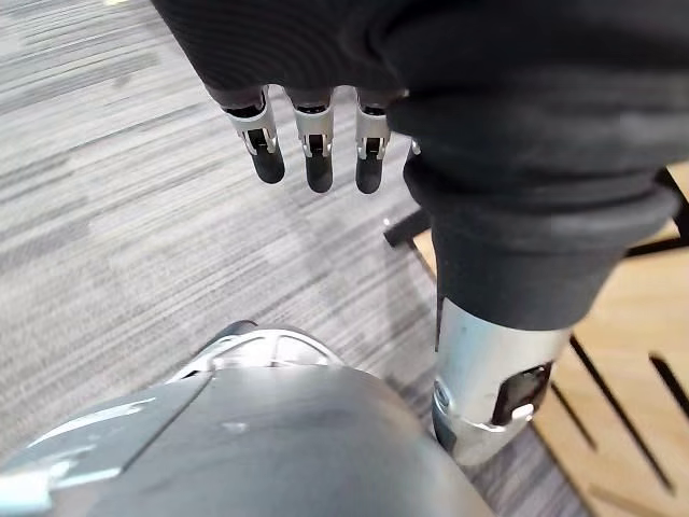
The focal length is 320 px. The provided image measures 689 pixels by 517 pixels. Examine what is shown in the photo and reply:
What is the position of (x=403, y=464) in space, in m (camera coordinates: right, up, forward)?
(0.018, -0.071, 0.119)

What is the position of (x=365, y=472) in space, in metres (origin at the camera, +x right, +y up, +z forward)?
(0.004, -0.070, 0.112)

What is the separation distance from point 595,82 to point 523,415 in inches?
3.67

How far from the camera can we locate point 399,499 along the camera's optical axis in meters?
0.102

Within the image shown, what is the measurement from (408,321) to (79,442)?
0.614 metres

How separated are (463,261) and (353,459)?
0.289 feet

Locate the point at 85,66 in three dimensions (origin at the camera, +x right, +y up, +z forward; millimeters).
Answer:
(-597, 450, 720)

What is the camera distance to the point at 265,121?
5.83 inches

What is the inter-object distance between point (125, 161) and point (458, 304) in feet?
2.627

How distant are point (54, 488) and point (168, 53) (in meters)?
0.932

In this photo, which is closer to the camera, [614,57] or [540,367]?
[614,57]

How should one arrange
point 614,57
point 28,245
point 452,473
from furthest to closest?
1. point 28,245
2. point 452,473
3. point 614,57

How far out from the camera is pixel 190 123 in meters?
0.725

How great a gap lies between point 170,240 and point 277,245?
20.3cm

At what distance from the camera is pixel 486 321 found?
79mm

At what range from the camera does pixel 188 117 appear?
0.728 metres

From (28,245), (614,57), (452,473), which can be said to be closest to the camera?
(614,57)

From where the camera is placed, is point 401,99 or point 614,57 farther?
point 401,99

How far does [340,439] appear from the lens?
0.130 m

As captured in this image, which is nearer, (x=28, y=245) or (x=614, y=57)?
(x=614, y=57)

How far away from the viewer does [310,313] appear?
667mm

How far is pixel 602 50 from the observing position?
0.139ft

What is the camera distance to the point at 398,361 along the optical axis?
68.7cm
